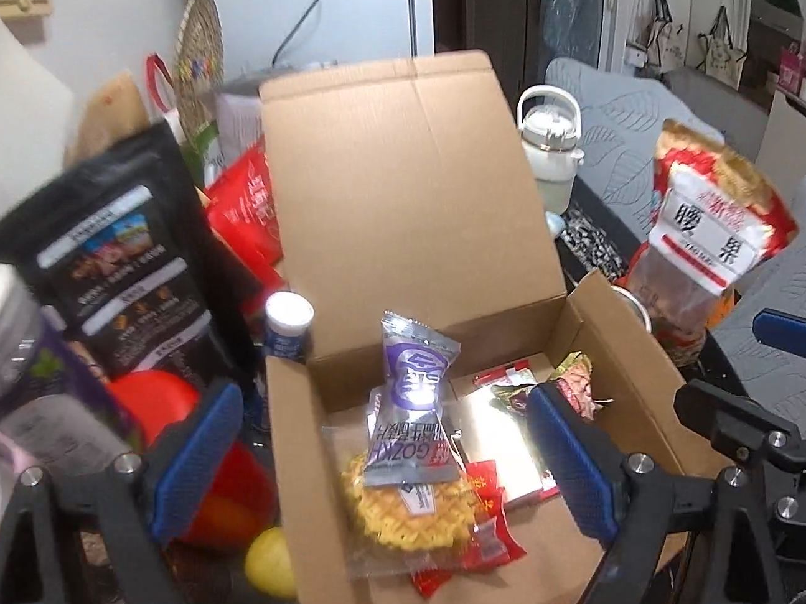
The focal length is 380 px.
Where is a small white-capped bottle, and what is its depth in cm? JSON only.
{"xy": [289, 332], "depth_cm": 25.6}
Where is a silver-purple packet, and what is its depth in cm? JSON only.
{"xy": [414, 385], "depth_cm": 24.3}
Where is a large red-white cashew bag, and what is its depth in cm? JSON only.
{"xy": [706, 229], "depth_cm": 25.7}
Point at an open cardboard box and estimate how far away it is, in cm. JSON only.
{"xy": [414, 204], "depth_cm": 30.7}
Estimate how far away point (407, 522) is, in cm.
19.8
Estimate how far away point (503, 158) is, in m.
0.32
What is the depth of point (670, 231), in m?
0.29
